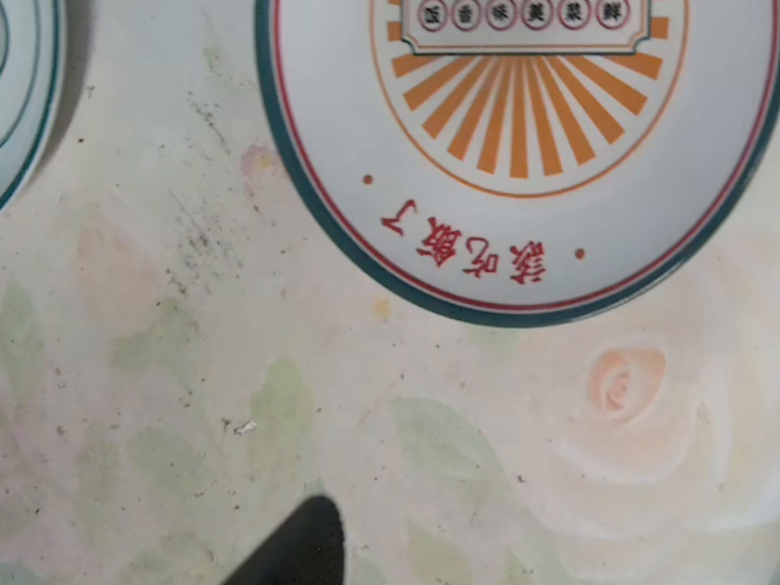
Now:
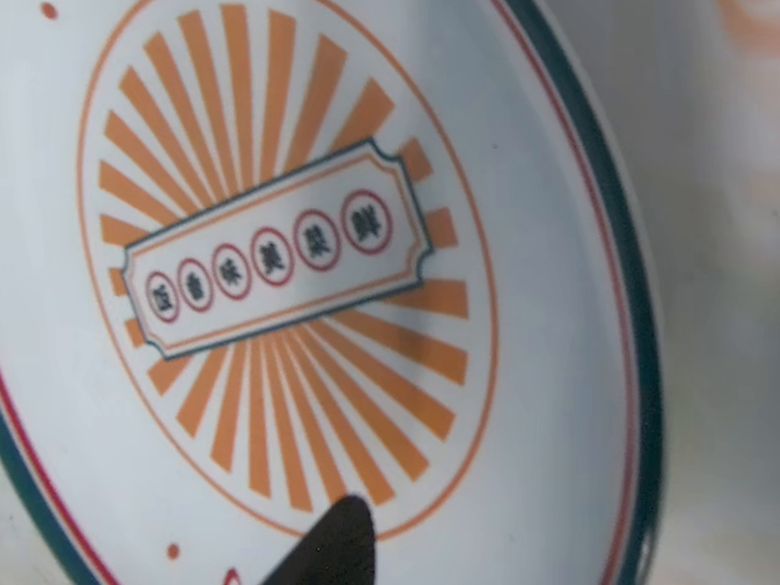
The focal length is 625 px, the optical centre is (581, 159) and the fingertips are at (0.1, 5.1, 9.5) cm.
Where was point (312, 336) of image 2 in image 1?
[545, 65]
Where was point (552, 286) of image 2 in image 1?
[714, 75]
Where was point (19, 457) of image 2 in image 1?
[275, 93]
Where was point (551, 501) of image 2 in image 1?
[670, 187]
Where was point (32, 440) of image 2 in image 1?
[287, 84]
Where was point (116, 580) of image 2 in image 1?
[326, 191]
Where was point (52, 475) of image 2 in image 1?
[294, 112]
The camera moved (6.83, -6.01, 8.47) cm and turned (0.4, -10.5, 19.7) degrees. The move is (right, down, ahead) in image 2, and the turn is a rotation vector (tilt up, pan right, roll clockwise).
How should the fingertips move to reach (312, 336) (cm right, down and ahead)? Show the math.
Same point in image 1: (545, 65)
Lens distortion: small
Without the rotation = (545, 65) rotated by (-0.4, 10.5, -19.7) degrees = (629, 67)
Shift in x = 629 − 312 = 317 px
Pixels from centre = 629 − 581 = 48 px
Depth = (focal length × move right − pixels from centre × move ahead) / shift = (625 × 6.83 − 48 × 8.47) / 317 = (4268.75 − 406.56) / 317 = 3862.19 / 317 = 12.2 cm
Right of the camera ≈ -5.3 cm
Down from the camera ≈ 3.2 cm
Offset = (right, down, depth) − fingertips = (-5.3, 3.2, 12.2) − (0.1, 5.1, 9.5) = (-5.4, -1.9, 2.7) cm
Between the fingers? no
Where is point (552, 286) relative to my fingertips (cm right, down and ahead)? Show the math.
Same point in image 1: (714, 75)
Lens distortion: small
Without the rotation = (714, 75) rotated by (-0.4, 10.5, -19.7) degrees = (799, 13)
Shift in y = 13 − 286 = -273 px
Pixels from centre = 13 − 159 = -146 px
Depth = (focal length × move down − pixels from centre × move ahead) / shift = (625 × (-6.01) − (-146) × 8.47) / (-273) = (-3756.25 − (-1236.62)) / (-273) = -2519.63 / (-273) = 9.2 cm
Right of the camera ≈ -0.4 cm
Down from the camera ≈ 1.7 cm
Offset = (right, down, depth) − fingertips = (-0.4, 1.7, 9.2) − (0.1, 5.1, 9.5) = (-0.5, -3.4, -0.3) cm
Between the fingers? no
